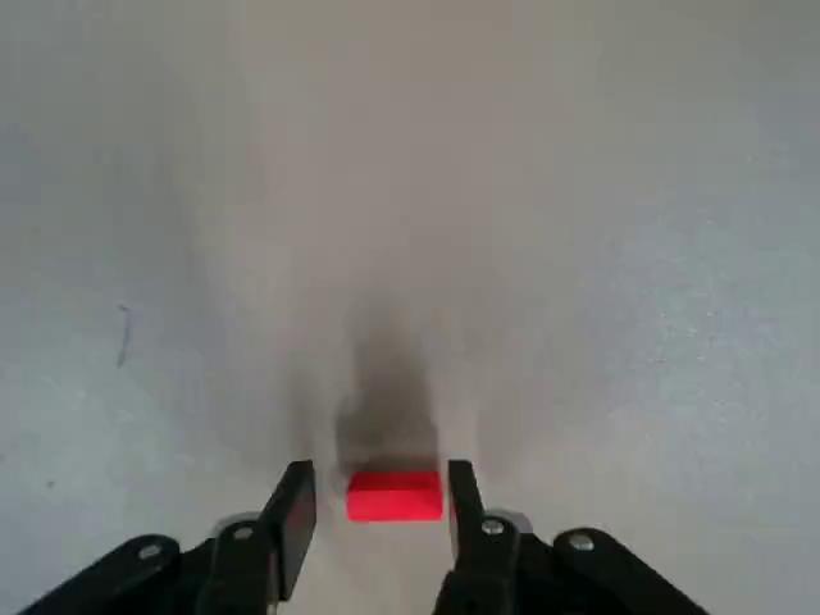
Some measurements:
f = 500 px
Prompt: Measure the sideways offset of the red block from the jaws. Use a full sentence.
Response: The left-right offset of the red block with respect to the end effector is 2 millimeters left.

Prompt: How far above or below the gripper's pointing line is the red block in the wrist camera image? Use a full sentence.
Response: In the gripper's frame, the red block sits relative to its pointing line, up or down, at 6 millimeters down.

